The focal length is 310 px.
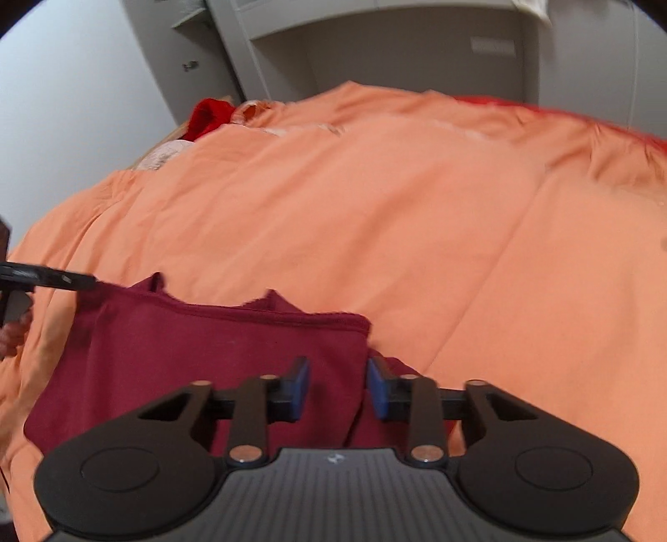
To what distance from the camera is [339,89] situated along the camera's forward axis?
0.803m

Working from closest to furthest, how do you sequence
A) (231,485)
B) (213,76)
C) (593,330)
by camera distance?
1. (231,485)
2. (593,330)
3. (213,76)

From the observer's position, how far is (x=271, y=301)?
0.782 feet

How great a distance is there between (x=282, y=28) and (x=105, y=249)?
4.520 feet

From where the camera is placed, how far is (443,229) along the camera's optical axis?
249 millimetres

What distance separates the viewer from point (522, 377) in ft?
0.511

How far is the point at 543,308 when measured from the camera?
0.178 meters

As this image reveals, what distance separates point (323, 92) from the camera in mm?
1825

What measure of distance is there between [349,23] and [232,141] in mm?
1636

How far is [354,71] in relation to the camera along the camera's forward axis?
1.621 meters

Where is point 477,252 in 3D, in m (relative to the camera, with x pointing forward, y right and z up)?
(0.225, 0.110, 0.028)

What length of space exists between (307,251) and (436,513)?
0.801 ft

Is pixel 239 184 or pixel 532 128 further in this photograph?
pixel 532 128

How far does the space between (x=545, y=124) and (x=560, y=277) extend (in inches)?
25.27

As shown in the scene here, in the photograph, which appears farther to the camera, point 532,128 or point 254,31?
point 254,31

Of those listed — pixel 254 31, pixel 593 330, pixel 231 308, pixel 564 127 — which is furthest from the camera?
pixel 254 31

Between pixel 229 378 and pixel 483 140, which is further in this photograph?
pixel 483 140

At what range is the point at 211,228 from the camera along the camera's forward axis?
0.341 metres

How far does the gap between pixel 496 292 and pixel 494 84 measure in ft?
6.067

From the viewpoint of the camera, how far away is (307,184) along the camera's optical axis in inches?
13.26

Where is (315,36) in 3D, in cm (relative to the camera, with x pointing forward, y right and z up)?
(147.7, -13.5, 158.6)

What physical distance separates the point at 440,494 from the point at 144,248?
1.504 feet

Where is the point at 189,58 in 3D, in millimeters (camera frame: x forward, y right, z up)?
(1375, -930, 1443)
